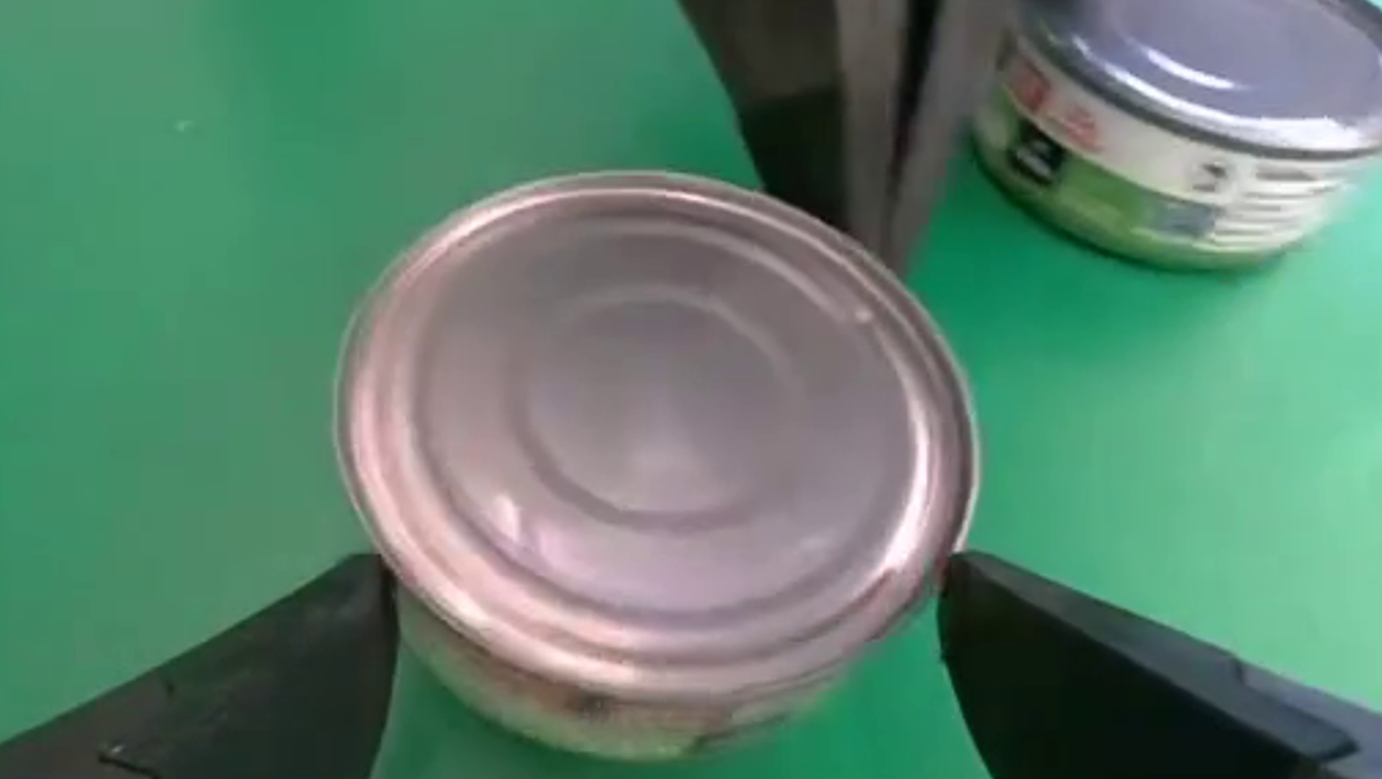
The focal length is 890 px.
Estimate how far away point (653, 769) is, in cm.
13.0
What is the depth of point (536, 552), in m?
0.10
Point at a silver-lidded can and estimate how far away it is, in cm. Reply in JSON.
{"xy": [656, 448], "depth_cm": 11.4}
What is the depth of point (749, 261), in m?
0.13
